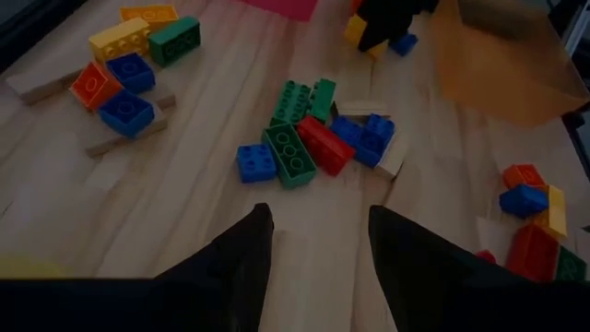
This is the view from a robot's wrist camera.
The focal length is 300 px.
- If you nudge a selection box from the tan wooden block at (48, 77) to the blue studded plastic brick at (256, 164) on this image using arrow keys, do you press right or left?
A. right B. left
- A
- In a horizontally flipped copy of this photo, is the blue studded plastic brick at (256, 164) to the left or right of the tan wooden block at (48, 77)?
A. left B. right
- A
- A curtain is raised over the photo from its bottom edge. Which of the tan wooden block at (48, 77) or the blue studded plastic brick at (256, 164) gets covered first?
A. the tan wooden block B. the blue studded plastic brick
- B
